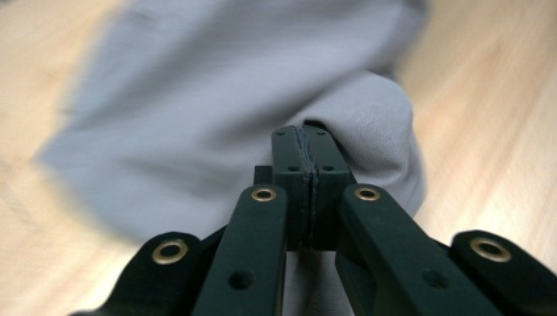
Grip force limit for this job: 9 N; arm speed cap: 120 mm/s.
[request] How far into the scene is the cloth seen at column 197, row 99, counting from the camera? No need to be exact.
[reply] Close to 18 cm.
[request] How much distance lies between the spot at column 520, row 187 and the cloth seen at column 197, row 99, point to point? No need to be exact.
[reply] Around 20 cm, point to point.
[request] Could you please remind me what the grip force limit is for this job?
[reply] The grip force limit is 9 N.
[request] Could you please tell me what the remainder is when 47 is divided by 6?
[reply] The remainder is 5.
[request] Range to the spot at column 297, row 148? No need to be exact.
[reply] About 10 cm.
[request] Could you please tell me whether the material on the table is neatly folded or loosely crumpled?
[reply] It is loosely crumpled, with soft folds in it.
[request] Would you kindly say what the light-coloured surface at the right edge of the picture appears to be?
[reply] It appears to be a pale surface with a wood-like look.
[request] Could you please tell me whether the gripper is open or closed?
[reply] It looks closed.
